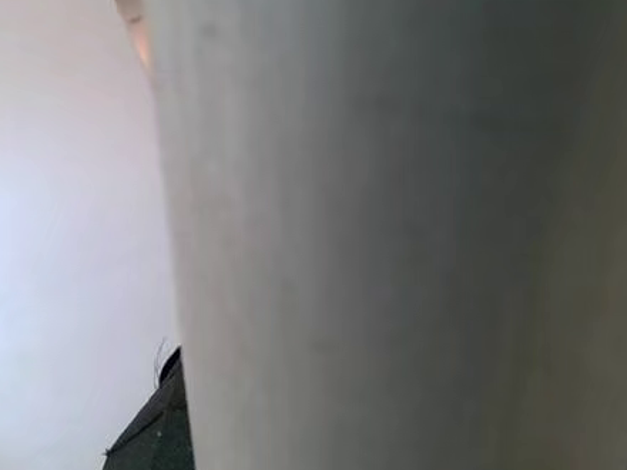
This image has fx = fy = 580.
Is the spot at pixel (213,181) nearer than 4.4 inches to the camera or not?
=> yes
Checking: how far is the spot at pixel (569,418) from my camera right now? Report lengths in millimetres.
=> 60 millimetres.
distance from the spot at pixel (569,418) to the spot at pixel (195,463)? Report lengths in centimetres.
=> I'd say 4.1 centimetres.
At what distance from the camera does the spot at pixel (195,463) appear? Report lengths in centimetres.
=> The camera is 6.2 centimetres from the spot at pixel (195,463).
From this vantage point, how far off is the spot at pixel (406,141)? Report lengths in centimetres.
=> 4.9 centimetres, roughly.
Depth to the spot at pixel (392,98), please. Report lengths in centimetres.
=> Roughly 4.8 centimetres from the viewpoint.
